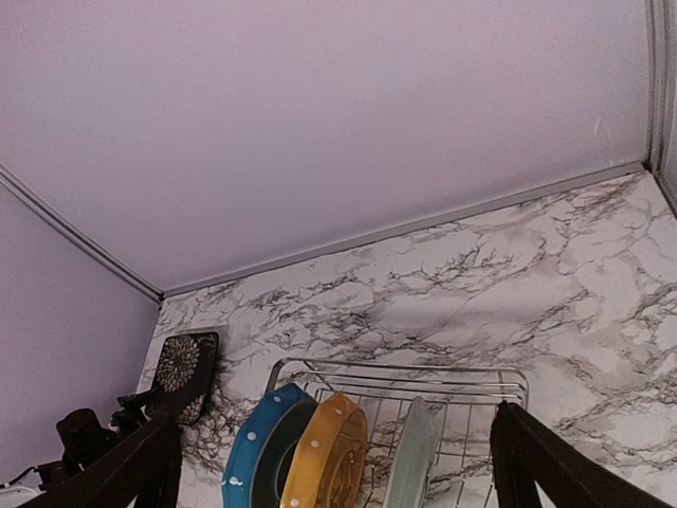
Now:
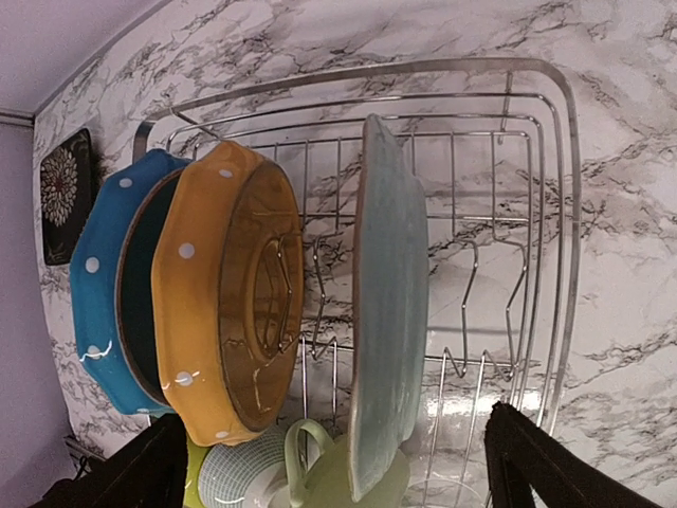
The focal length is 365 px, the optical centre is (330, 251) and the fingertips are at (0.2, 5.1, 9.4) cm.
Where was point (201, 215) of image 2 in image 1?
[324, 429]
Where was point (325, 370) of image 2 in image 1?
out of view
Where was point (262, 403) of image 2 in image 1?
out of view
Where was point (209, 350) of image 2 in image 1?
[312, 492]
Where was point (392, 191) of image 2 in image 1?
[417, 442]
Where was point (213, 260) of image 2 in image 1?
[325, 451]
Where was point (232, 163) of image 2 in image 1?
[341, 407]
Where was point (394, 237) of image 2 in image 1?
[412, 469]
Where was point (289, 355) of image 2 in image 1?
out of view
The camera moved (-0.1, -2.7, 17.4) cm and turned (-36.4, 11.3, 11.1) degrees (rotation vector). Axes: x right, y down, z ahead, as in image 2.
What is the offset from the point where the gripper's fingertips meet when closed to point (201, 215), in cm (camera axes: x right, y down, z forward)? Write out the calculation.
Same point in image 1: (324, 429)
Lens distortion: too large to triangulate
Depth by eye ≈ 15.1 cm
Right of the camera ≈ -5.6 cm
Down from the camera ≈ -1.5 cm
From the fingertips = (right, down, depth) − fingertips = (-5.6, -1.5, 15.1) − (0.2, 5.1, 9.4) = (-5.8, -6.6, 5.7) cm
Would closing now pinch that exact spot? no
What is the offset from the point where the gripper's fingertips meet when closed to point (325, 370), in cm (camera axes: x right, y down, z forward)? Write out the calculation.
Same point in image 1: out of view, so can't triangulate
Depth by eye ≈ 32.9 cm
Right of the camera ≈ -0.4 cm
Down from the camera ≈ 11.2 cm
From the fingertips = (right, down, depth) − fingertips = (-0.4, 11.2, 32.9) − (0.2, 5.1, 9.4) = (-0.6, 6.1, 23.5) cm
Would closing now pinch that exact spot? no
